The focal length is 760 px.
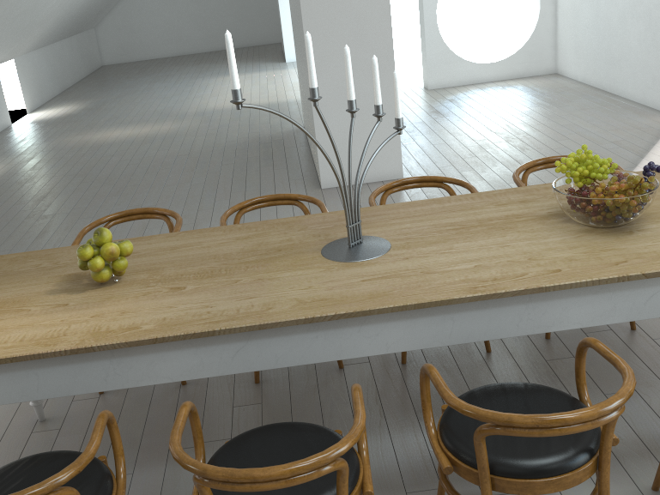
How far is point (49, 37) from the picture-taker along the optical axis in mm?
13422

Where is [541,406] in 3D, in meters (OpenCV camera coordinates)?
(0.64, 0.48, 2.33)

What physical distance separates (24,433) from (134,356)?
4.34 ft

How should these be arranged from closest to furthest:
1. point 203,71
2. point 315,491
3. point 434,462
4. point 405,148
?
1. point 315,491
2. point 434,462
3. point 405,148
4. point 203,71

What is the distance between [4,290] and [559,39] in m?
8.92

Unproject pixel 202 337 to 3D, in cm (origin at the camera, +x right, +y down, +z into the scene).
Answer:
(-40, 28, 237)

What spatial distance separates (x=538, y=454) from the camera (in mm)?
2122

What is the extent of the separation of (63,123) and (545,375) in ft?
31.2

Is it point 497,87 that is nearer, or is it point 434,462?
point 434,462

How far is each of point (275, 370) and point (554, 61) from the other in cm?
803

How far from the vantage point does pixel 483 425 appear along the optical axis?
198cm

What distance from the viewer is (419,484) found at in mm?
2799

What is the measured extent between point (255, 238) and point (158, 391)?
1021 mm

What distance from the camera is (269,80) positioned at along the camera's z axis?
12.9 meters

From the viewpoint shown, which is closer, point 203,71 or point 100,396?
point 100,396

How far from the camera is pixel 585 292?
2.47 meters

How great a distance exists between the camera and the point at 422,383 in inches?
91.6

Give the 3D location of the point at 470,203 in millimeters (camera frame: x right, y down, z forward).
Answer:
(590, -184, 3222)

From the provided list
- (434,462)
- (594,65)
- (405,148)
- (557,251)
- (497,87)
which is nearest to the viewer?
(557,251)

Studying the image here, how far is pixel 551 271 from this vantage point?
250cm

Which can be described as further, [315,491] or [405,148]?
[405,148]

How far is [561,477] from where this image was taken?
2.09 metres

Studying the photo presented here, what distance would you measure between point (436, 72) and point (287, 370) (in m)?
7.37
